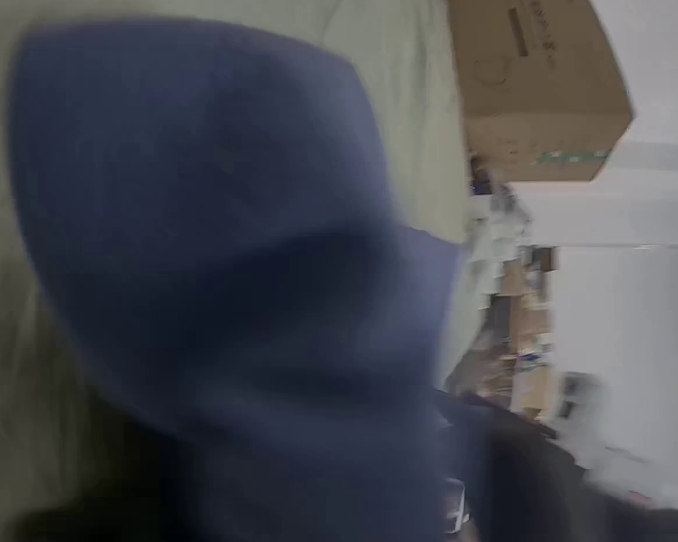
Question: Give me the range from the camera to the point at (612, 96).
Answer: 58.2 centimetres.

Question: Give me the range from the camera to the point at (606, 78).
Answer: 58.7 centimetres.

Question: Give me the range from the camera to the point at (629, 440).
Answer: 206.4 centimetres.

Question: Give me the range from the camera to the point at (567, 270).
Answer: 254.7 centimetres.

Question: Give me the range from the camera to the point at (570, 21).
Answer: 62.4 centimetres.

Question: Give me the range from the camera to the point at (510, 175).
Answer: 111.3 centimetres.

